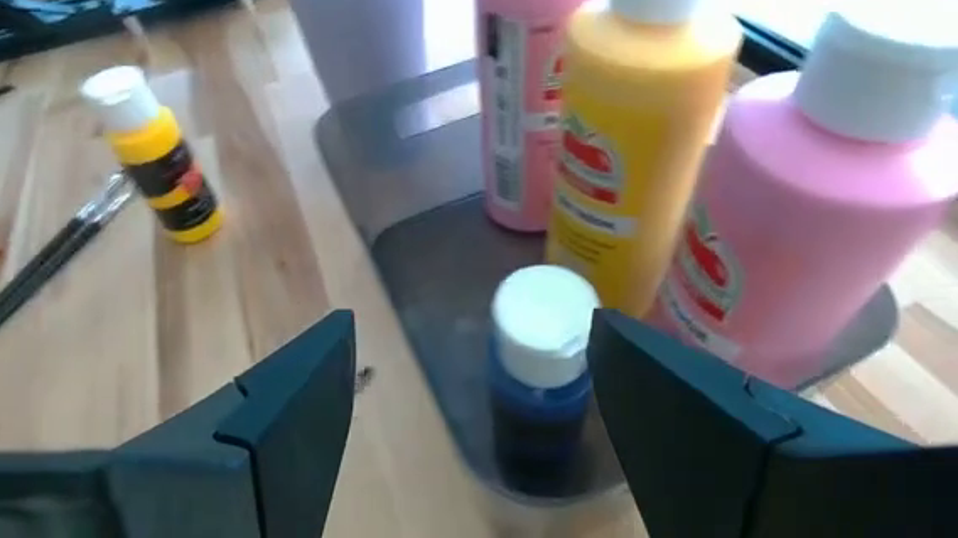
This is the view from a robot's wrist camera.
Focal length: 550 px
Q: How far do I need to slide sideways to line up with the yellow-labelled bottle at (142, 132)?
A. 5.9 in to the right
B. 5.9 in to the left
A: B
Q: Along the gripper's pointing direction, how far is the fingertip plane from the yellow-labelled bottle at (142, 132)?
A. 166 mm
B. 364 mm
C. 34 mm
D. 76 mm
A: A
